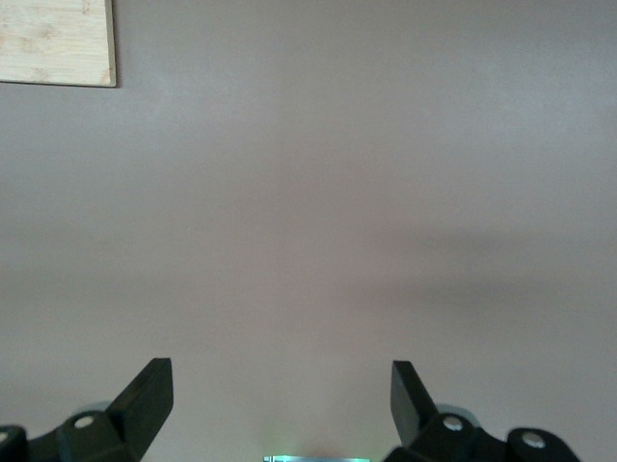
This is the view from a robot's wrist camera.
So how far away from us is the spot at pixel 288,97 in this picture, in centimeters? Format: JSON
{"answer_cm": 52.7}
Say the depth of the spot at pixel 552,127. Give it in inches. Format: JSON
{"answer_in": 20.9}
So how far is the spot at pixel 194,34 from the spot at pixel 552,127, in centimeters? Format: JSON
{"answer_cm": 52.3}
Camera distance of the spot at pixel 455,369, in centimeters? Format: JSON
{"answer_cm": 61.7}
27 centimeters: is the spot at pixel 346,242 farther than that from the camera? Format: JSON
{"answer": true}
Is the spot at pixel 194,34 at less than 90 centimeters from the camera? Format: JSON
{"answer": true}
